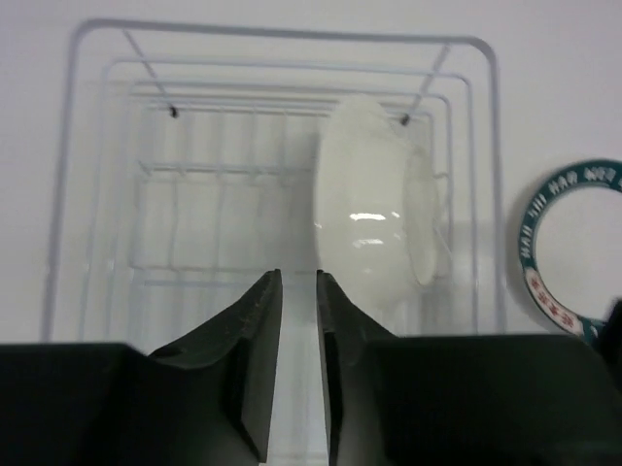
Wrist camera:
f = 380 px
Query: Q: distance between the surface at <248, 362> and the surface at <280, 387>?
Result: Around 30.0 cm, point to point.
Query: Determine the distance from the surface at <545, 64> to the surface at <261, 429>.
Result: It comes to 45.5 cm.
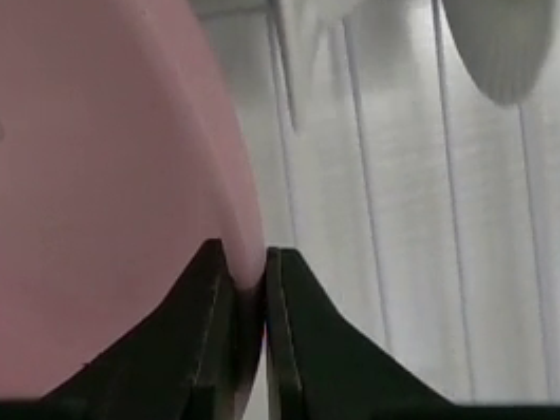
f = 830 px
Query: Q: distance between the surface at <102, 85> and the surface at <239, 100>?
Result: Around 17.8 cm, point to point.
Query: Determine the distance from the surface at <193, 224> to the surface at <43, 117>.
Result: It comes to 3.9 cm.
